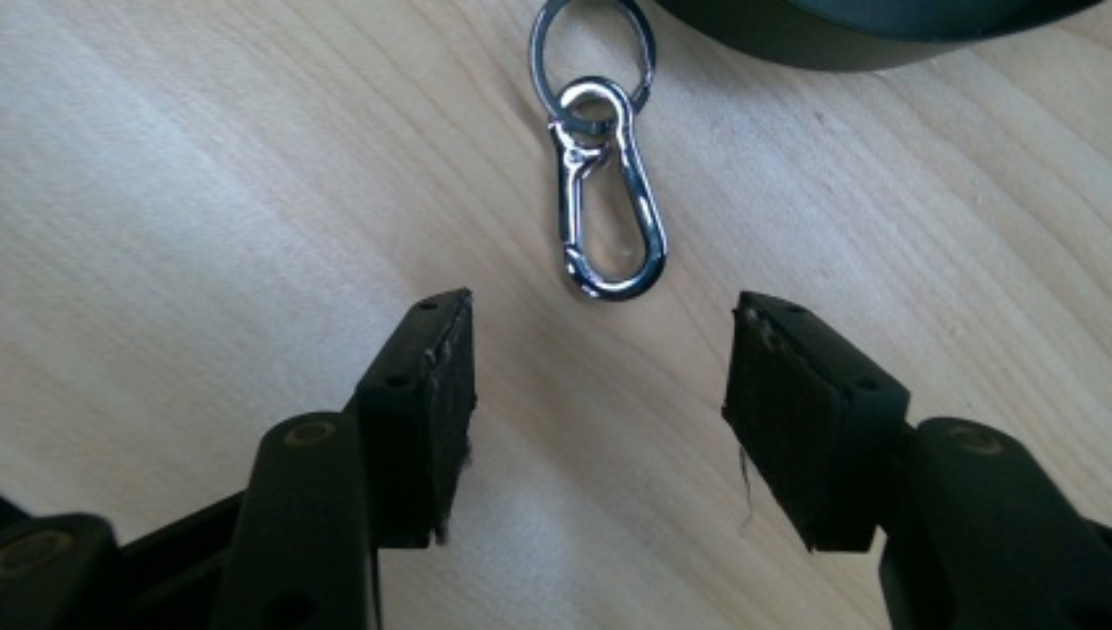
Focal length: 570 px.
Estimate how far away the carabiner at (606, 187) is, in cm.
12.8
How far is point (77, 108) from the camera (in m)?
0.117
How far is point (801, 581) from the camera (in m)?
0.161
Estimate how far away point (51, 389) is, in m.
0.128
